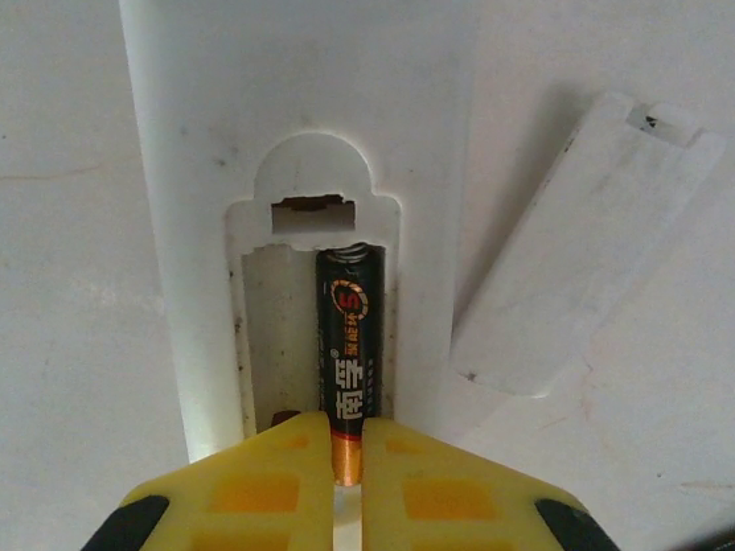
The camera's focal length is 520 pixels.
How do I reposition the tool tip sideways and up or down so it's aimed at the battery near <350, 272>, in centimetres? Adjust 0.0 cm to the left and 3.5 cm up.
